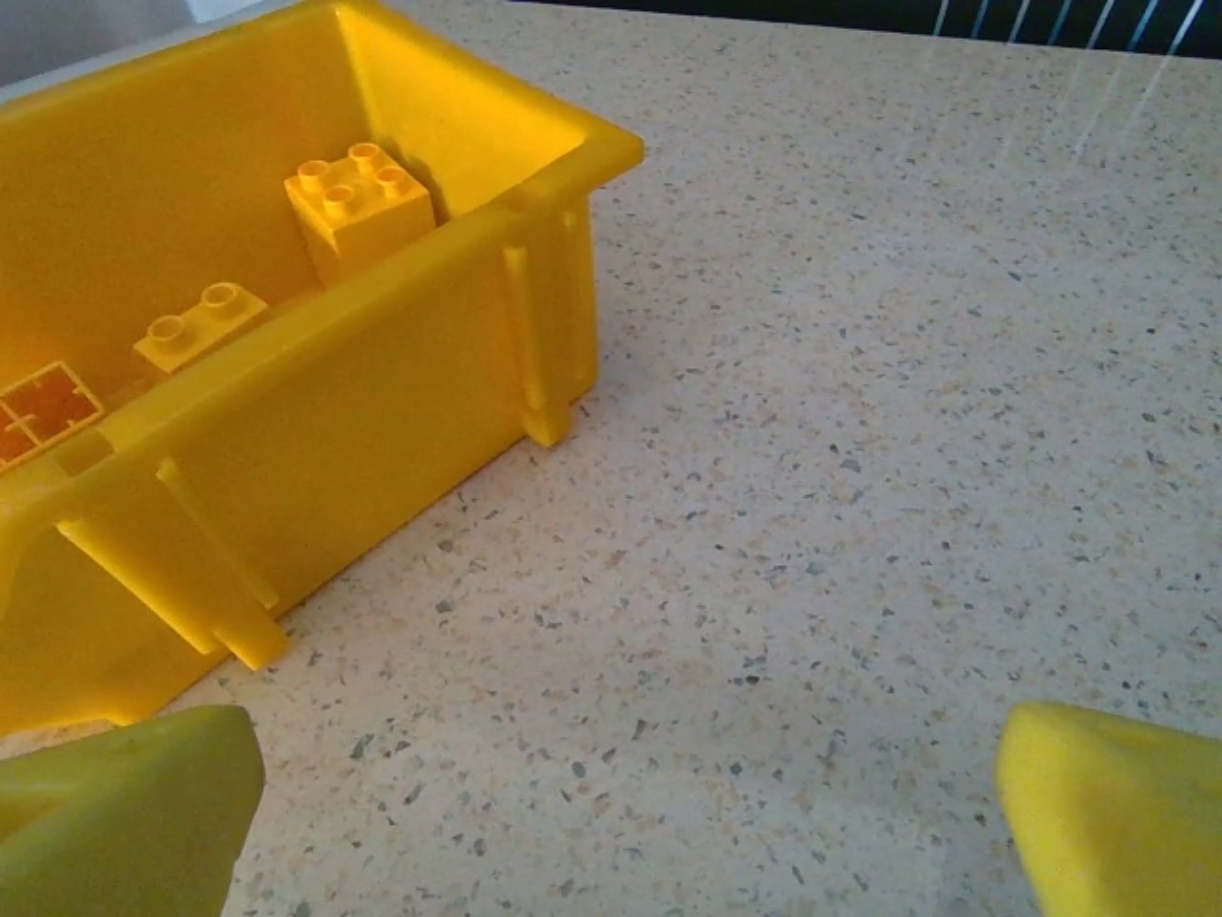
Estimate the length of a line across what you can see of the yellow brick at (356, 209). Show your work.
True span ≈ 3.8 cm
Endpoints: (302, 229), (422, 185)
Span in pixels = √((422 - 302)² + (229 - 185)²) = 128 px
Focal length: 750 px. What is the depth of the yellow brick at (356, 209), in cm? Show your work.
Depth = focal length × true span / span in pixels = 750 × 3.8 / 128 = 22.3 cm
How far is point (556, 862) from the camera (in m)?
0.15
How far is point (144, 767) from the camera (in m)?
0.07
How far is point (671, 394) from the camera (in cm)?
22.2
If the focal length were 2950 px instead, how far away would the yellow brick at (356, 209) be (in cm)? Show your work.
Depth = focal length × true span / span in pixels = 2950 × 3.8 / 128 = 87.6 cm
